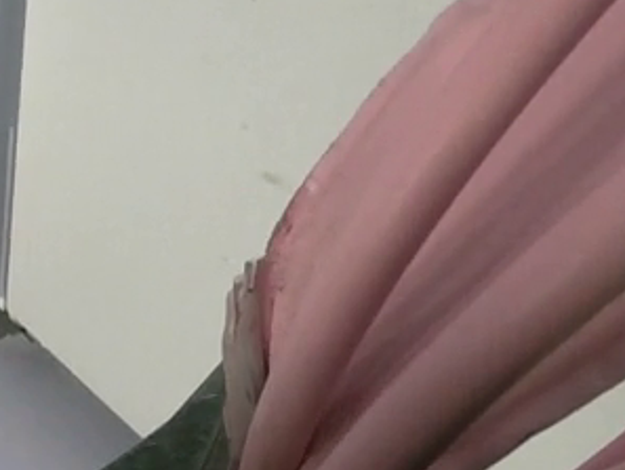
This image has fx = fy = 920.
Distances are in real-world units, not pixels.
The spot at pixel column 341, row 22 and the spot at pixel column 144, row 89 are 180 mm apart.
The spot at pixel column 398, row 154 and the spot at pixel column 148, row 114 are 542 mm apart.
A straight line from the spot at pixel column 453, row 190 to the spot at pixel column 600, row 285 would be 17 mm long.
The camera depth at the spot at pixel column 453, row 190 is 87 mm.
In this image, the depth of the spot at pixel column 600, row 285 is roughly 79 mm.
